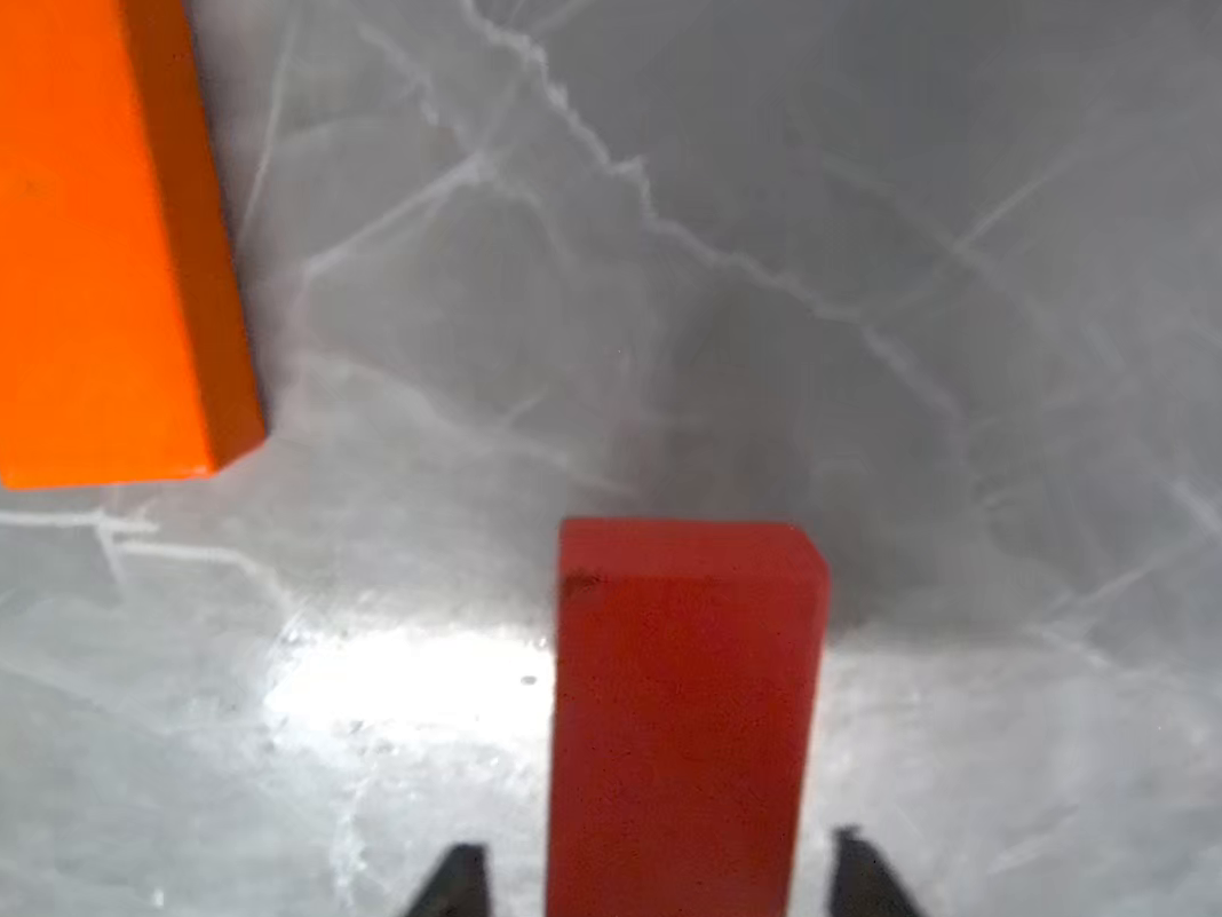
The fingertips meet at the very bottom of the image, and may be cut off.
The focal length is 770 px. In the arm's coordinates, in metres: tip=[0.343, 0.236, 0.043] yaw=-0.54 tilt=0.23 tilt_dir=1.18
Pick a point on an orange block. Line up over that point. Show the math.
Orange block: at (39, 121)
Spot straight below the gripper: (630, 891)
Error right in the image: about -0.071 m
Error up in the image: about 0.085 m
Image right, in the arm's axes = (cos(yaw), sin(yaw)) = (cos(-0.54), sin(-0.54)) = (0.858, -0.514)
Image up, in the arm's axes = (-sin(yaw), cos(yaw)) = (0.514, 0.858)
Move = error right * image right + error up * image up = -0.071 * (0.858, -0.514) + 0.085 * (0.514, 0.858) = (-0.017, 0.109) m
Target = tip + move = (0.343, 0.236) + (-0.017, 0.109) = (0.326, 0.345) m
Length of the move = sqrt((-0.017)^2 + 0.109^2) = 0.110 m
Lined up before moving (within 0.02 m)? 0.110 >= 0.02, so no
